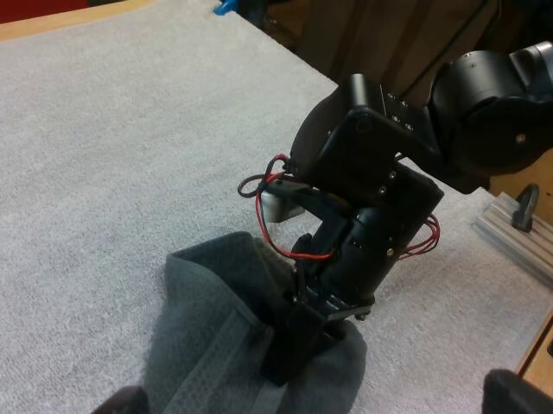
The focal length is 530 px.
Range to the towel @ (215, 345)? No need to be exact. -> 401 mm
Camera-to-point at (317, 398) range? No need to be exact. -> 398 mm
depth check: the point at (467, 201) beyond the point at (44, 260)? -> Yes
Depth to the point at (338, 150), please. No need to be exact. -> 304 mm
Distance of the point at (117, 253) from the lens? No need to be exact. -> 437 mm
